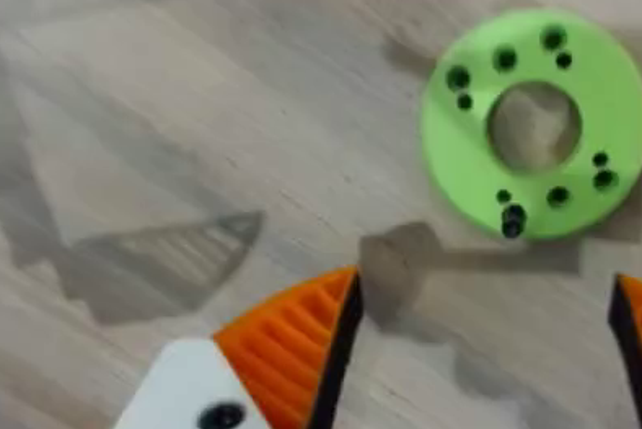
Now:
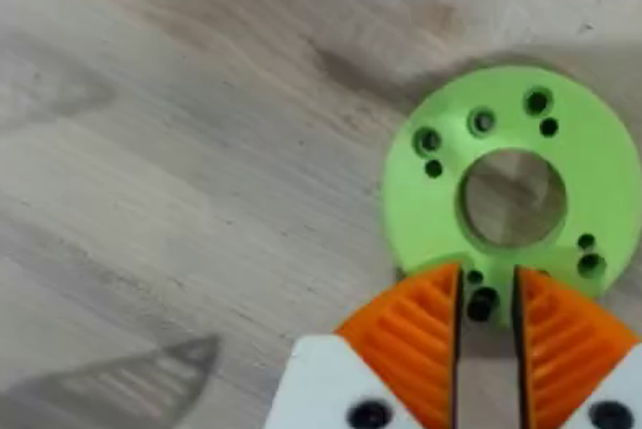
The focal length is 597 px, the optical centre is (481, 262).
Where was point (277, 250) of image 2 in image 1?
[324, 140]
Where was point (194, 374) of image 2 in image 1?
[238, 246]
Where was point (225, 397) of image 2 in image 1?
[264, 269]
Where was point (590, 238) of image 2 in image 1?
[604, 157]
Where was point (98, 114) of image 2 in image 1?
[178, 1]
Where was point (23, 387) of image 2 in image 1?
[87, 244]
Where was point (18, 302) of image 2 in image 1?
[90, 166]
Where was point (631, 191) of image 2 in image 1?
out of view
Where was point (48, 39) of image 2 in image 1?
out of view
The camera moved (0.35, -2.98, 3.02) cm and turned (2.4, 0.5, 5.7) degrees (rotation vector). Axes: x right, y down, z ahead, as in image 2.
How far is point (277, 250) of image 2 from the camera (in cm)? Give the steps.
Match in image 1: (324, 140)
Lens distortion: small
Corrected for the turn = (324, 140) rotated by (-2.4, -0.5, -5.7) degrees = (309, 182)
Parallax in y = 182 − 250 = -68 px
Pixels from centre = 182 − 262 = -80 px
Depth = (focal length × move down − pixels from centre × move ahead) ÷ parallax = (597 × (-2.98) − (-80) × 3.02) ÷ (-68) = (-1779.06 − (-241.6)) ÷ (-68) = -1537.46 ÷ (-68) = 22.6 cm
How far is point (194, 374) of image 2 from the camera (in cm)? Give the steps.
Match in image 1: (238, 246)
Lens distortion: small
Corrected for the turn = (238, 246) rotated by (-2.4, -0.5, -5.7) degrees = (233, 296)
Parallax in y = 296 − 374 = -78 px
Pixels from centre = 296 − 262 = 34 px
Depth = (focal length × move down − pixels from centre × move ahead) ÷ parallax = (597 × (-2.98) − 34 × 3.02) ÷ (-78) = (-1779.06 − 102.68) ÷ (-78) = -1881.74 ÷ (-78) = 24.1 cm
